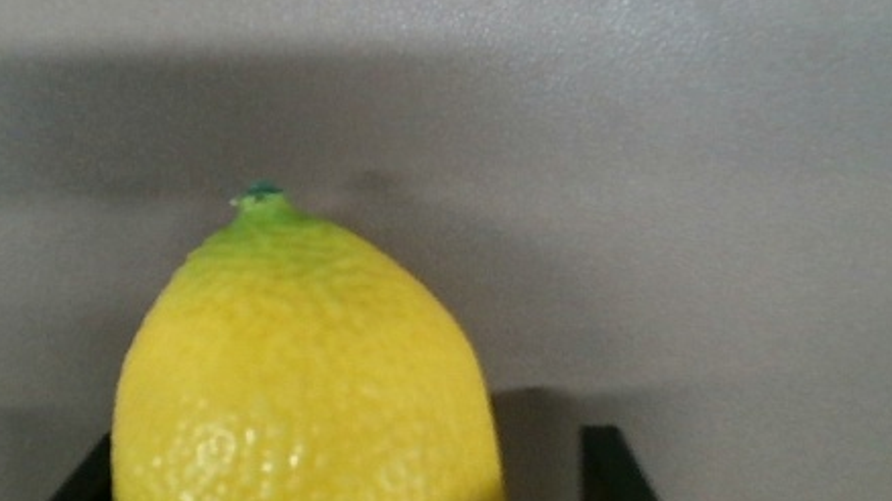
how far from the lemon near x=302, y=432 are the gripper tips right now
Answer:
5.7 cm
